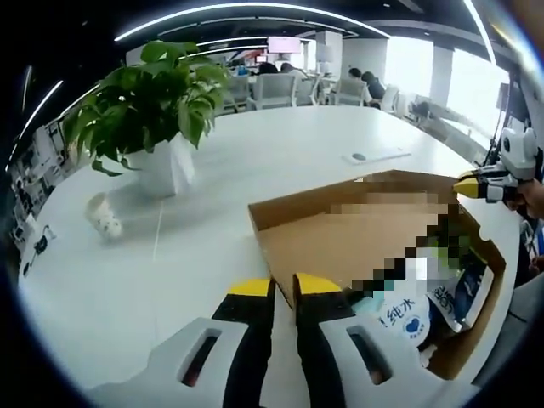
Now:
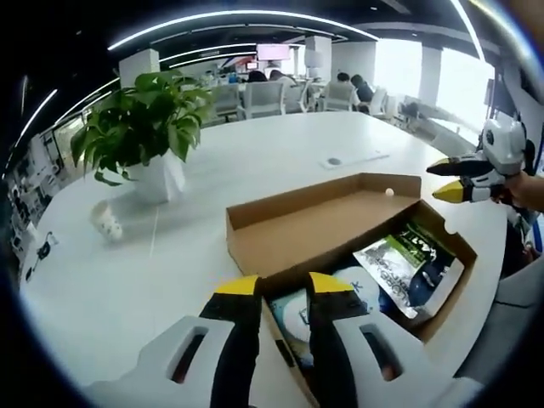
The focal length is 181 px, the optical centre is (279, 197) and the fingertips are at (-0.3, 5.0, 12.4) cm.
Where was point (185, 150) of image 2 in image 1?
[198, 134]
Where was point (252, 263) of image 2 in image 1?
[279, 266]
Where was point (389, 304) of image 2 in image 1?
[438, 318]
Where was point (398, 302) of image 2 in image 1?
[446, 316]
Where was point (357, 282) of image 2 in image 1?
[408, 296]
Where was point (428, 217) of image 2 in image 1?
[464, 222]
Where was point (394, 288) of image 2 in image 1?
[442, 301]
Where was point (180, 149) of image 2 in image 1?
[192, 132]
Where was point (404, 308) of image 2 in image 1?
[451, 321]
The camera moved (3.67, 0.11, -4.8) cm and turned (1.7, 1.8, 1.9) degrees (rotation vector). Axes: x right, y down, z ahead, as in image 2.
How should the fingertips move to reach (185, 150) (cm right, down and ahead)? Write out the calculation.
Same point in image 1: (198, 134)
Lens distortion: too large to triangulate
Depth by eye ≈ 27.1 cm
Right of the camera ≈ -16.0 cm
Down from the camera ≈ -8.1 cm
Offset = (right, down, depth) − fingertips = (-16.0, -8.1, 27.1) − (-0.3, 5.0, 12.4) = (-15.7, -13.1, 14.7) cm
Is that point where the fingertips would close? no
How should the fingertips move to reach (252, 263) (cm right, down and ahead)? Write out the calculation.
Same point in image 1: (279, 266)
Lens distortion: too large to triangulate
Depth by eye ≈ 19.9 cm
Right of the camera ≈ -3.2 cm
Down from the camera ≈ 7.6 cm
Offset = (right, down, depth) − fingertips = (-3.2, 7.6, 19.9) − (-0.3, 5.0, 12.4) = (-2.9, 2.6, 7.5) cm
Is that point where the fingertips would close? no
